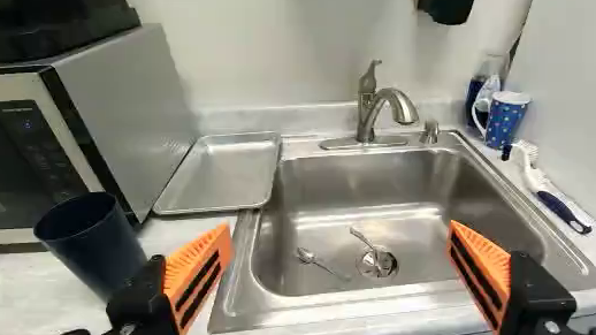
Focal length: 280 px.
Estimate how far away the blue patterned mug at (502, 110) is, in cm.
76.5
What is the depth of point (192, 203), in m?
0.61
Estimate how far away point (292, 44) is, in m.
0.74
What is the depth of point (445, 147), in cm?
79.3
